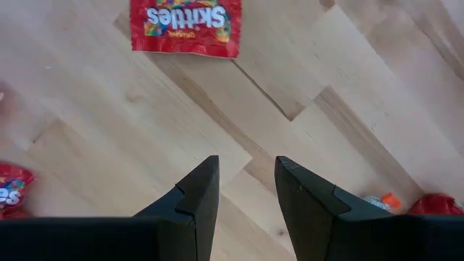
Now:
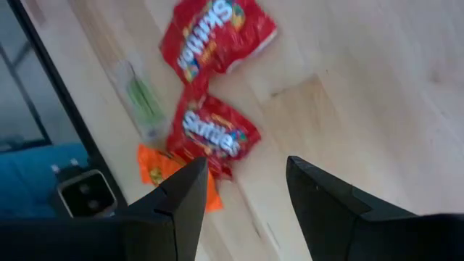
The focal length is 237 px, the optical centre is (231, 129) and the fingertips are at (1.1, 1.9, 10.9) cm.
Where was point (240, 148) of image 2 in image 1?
[21, 194]
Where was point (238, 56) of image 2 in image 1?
out of view
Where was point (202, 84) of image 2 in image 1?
out of view
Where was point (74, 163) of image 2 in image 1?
out of view
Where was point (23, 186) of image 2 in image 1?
out of view
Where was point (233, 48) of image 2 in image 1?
out of view
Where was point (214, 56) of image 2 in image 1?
out of view
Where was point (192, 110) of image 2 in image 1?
out of view
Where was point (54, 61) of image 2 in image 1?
out of view
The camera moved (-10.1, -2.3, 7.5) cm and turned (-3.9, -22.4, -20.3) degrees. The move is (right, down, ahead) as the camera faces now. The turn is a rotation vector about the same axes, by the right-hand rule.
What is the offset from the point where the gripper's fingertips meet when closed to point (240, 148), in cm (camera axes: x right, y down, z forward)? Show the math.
Match in image 1: (21, 194)
Lens distortion: small
Without the rotation = (21, 194) rotated by (3.9, 22.4, 20.3) degrees = (144, 119)
Shift in x = 144 - 240 = -96 px
Pixels from centre = 144 - 231 = -87 px
Depth = (focal length * move right - pixels from centre * move ahead) / shift = (237 * (-10.1) - (-87) * 7.5) / (-96) = (-2393.7 - (-652.5)) / (-96) = -1741.2 / (-96) = 18.1 cm
Right of the camera = (x - centre x) * depth / focal length = (240 - 231) * 18.1 / 237 = 0.7 cm
Down from the camera = (y - centre y) * depth / focal length = (148 - 129) * 18.1 / 237 = 1.5 cm
From the fingertips = (right, down, depth) - fingertips = (0.7, 1.5, 18.1) - (1.1, 1.9, 10.9) = (-0.4, -0.4, 7.2) cm
Is that point where the fingertips would close? no
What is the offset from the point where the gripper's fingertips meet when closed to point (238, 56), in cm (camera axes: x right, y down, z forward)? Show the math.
Match in image 1: out of view, so can't triangulate
Depth by eye ≈ 15.7 cm
Right of the camera = (x - centre x) * depth / focal length = (238 - 231) * 15.7 / 237 = 0.5 cm
Down from the camera = (y - centre y) * depth / focal length = (56 - 129) * 15.7 / 237 = -4.8 cm
From the fingertips = (right, down, depth) - fingertips = (0.5, -4.8, 15.7) - (1.1, 1.9, 10.9) = (-0.6, -6.7, 4.8) cm
Is that point where the fingertips would close? no
